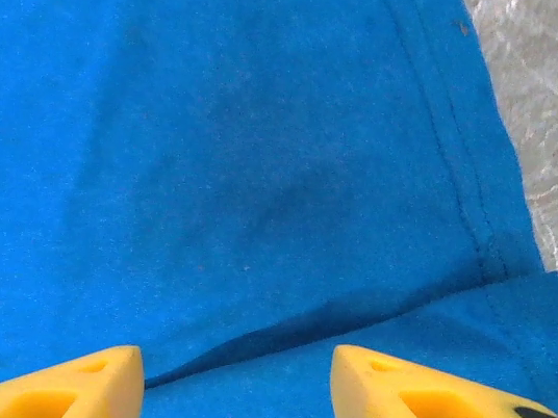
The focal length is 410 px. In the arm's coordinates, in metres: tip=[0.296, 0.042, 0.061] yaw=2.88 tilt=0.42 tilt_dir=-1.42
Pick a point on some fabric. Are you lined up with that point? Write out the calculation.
Fabric: pixel (242, 175)
Where the gripper would land: (259, 307)
Offset right in the image ≈ -0.006 m
Offset up in the image ≈ 0.045 m
Image right, in the arm's axes = (cos(yaw), sin(yaw)) = (cos(2.88), sin(2.88)) = (-0.966, 0.259)
Image up, in the arm's axes = (-sin(yaw), cos(yaw)) = (-0.259, -0.966)
Move = offset right × image right + offset up × image up = -0.006 × (-0.966, 0.259) + 0.045 × (-0.259, -0.966) = (-0.006, -0.045) m
Goal = tip + move = (0.296, 0.042) + (-0.006, -0.045) = (0.290, -0.003) m
Distance to move = √((-0.006)² + (-0.045)²) = 0.045 m
Lined up (within 0.02 m)? 0.045 ≥ 0.02, so no
